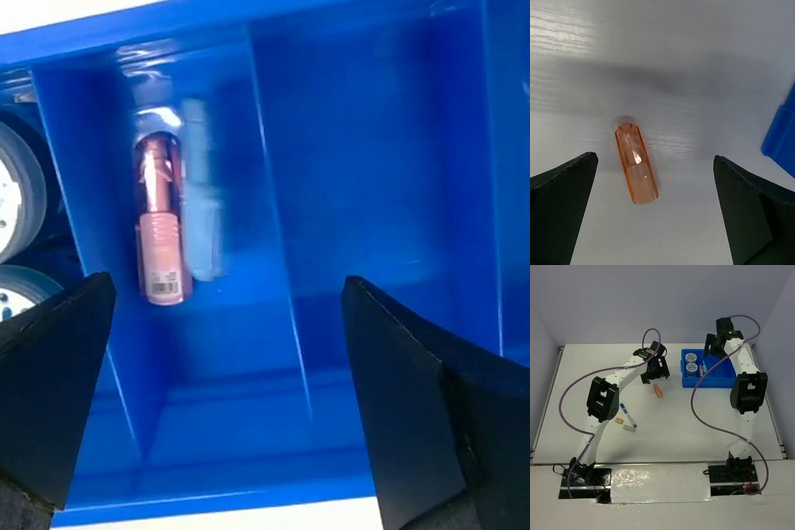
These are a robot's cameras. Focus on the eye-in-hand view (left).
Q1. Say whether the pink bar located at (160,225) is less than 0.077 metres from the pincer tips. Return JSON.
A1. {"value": false}

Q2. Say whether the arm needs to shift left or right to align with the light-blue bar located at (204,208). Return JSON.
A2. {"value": "left"}

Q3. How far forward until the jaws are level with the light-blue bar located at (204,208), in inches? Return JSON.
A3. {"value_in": 3.1}

